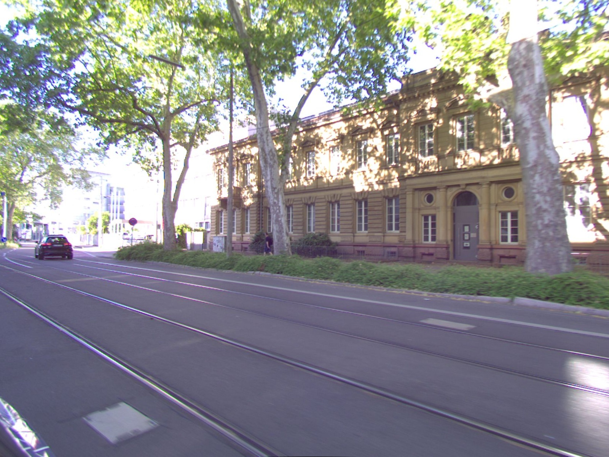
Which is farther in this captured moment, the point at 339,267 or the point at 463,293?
the point at 339,267

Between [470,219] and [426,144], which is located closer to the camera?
[470,219]

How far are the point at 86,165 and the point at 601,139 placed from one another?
6667cm

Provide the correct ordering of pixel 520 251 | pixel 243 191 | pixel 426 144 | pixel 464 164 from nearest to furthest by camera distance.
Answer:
pixel 520 251 → pixel 464 164 → pixel 426 144 → pixel 243 191

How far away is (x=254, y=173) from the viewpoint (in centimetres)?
3446

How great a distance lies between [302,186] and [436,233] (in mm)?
11234

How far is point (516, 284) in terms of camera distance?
9.13 metres

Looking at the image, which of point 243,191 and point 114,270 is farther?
point 243,191

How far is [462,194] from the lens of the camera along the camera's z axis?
21.3 meters

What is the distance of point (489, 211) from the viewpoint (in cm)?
1977

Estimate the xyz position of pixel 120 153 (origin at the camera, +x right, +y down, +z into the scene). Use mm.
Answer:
(-13718, -5453, 28664)

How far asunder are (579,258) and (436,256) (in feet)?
41.5

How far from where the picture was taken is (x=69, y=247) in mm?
24996

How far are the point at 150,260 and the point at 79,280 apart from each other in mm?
10837

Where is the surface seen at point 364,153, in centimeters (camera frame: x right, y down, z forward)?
(424, -518, 2687)

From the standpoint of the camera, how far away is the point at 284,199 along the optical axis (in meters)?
16.6

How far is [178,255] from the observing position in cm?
2247

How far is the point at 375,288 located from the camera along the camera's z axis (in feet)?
38.1

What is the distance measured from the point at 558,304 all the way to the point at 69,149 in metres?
64.4

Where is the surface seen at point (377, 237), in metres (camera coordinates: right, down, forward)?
(4.95, 0.55, 25.50)

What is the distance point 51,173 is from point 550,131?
73162mm

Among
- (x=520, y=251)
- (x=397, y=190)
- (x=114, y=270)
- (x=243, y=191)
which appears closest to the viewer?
(x=114, y=270)

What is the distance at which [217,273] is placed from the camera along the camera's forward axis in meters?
16.8
